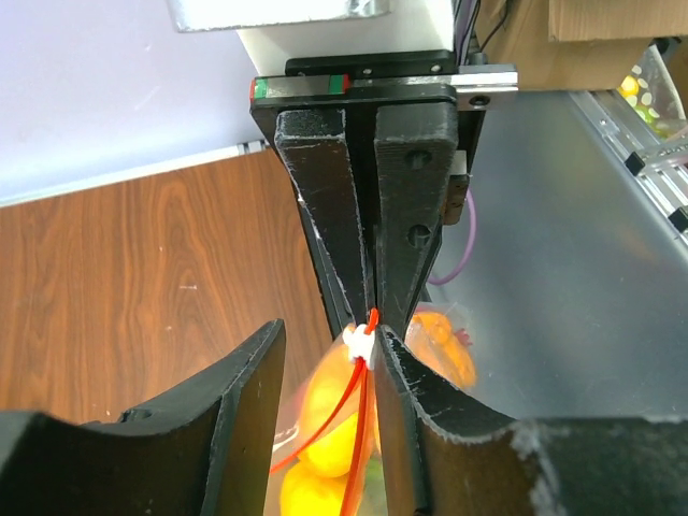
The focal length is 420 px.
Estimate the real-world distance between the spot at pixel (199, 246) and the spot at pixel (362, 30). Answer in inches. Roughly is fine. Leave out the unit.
22

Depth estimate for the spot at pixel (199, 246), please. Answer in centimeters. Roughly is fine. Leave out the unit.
62

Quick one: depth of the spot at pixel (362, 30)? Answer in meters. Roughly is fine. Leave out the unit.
0.11

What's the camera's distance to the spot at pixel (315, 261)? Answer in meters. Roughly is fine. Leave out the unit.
0.60

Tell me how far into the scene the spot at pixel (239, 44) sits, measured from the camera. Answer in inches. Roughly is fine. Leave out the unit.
24

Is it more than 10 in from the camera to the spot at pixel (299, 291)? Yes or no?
yes

